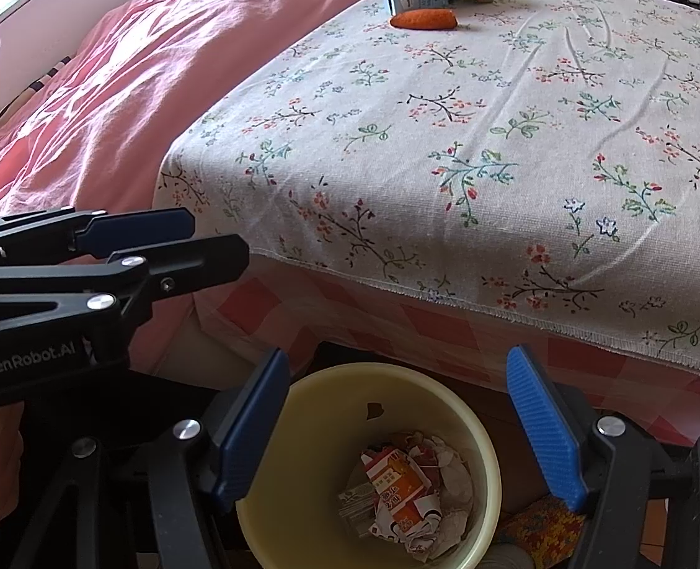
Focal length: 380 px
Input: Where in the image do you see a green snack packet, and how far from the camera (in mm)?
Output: No green snack packet in view, so I can't say.
Input: Where in the image do you see the bin, and how far from the camera (in mm)?
Output: (x=274, y=555), 257 millimeters
